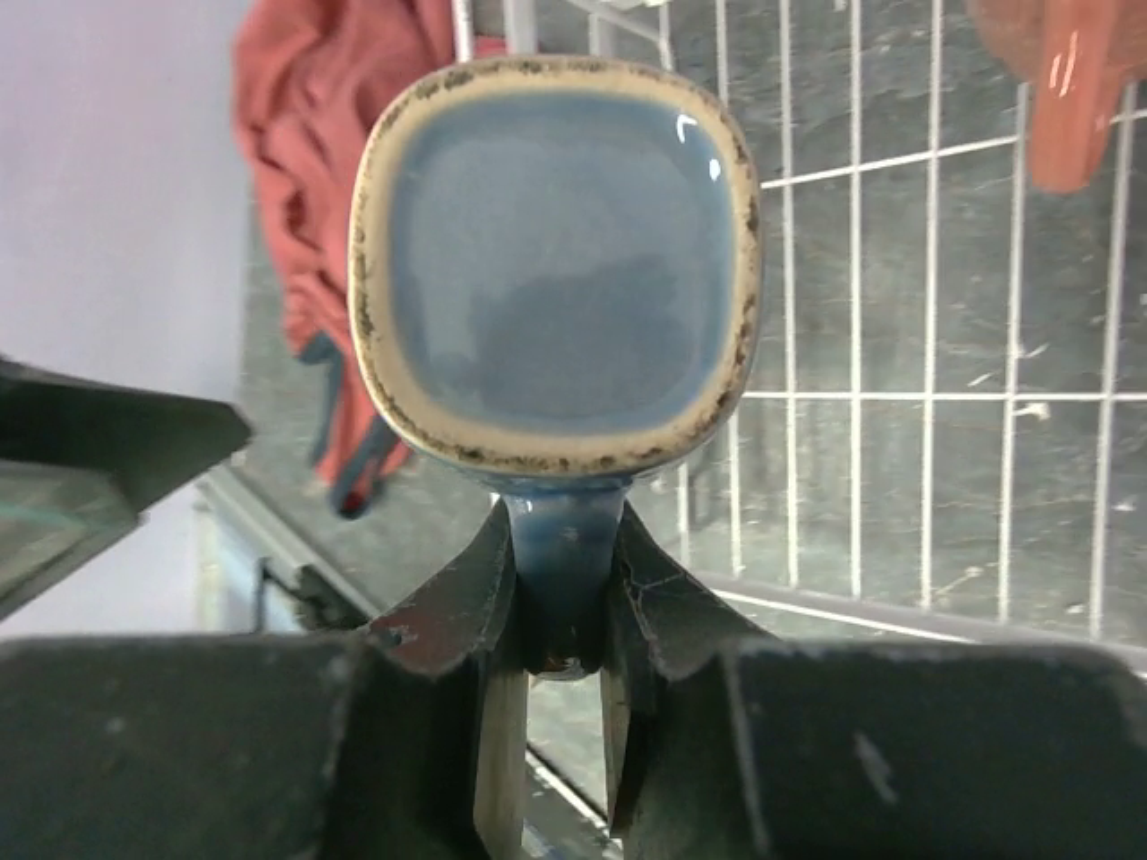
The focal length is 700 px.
1. Which fits the blank to make this true, closer to or farther from: 'the orange mug at [1078, 49] is ___ the camera than the grey-blue cup at [556, 214]'?
Farther from
2. Which would be the incorrect pick if the instruction was 'take the one on the left in this view', the orange mug at [1078, 49] or the grey-blue cup at [556, 214]?
The orange mug
3. If a depth cutoff kept only the closer of the orange mug at [1078, 49] and the grey-blue cup at [556, 214], would the orange mug at [1078, 49] be cut out?
Yes
4. Suppose the robot wants the orange mug at [1078, 49] dead centre in its view. Should it rotate the camera right or left?
Right
5. Looking from the camera, where would a wedge on the grey-blue cup at [556, 214] stop it from drifting sideways into the handle at [1078, 88], left or right?
Right
6. If a waterline drawn on the image rose steadily from its bottom edge, which of the grey-blue cup at [556, 214] or the orange mug at [1078, 49] would it reach first?
The grey-blue cup
